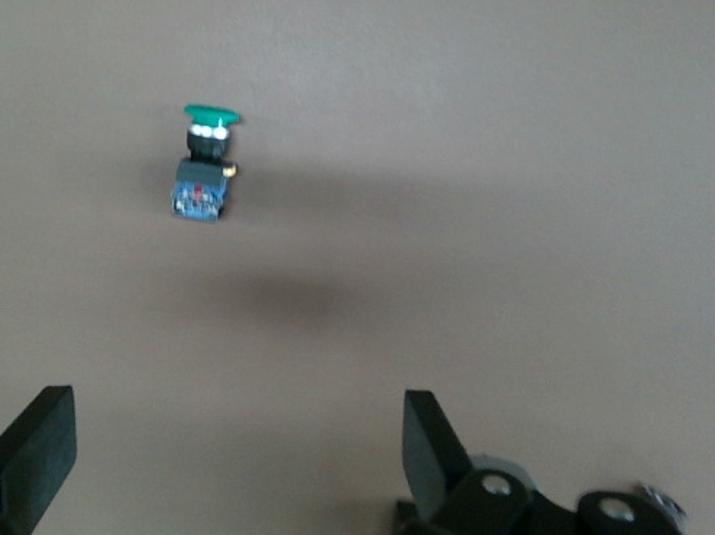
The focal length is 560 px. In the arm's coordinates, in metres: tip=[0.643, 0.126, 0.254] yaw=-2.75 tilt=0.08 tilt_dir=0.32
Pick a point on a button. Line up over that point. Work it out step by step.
Button: at (207, 164)
Where the gripper would land: (290, 242)
Offset right in the picture ≈ -0.055 m
Offset up in the picture ≈ 0.060 m
Picture right, in the arm's axes = (cos(yaw), sin(yaw)) = (cos(-2.75), sin(-2.75)) = (-0.924, -0.382)
Picture up, in the arm's axes = (-sin(yaw), cos(yaw)) = (0.382, -0.924)
Move = offset right · picture right + offset up · picture up = -0.055 · (-0.924, -0.382) + 0.060 · (0.382, -0.924) = (0.074, -0.034) m
New position = tip + move = (0.643, 0.126) + (0.074, -0.034) = (0.717, 0.092) m
Distance to move = √(0.074² + (-0.034)²) = 0.081 m
Lined up before moving (within 0.02 m)? 0.081 ≥ 0.02, so no
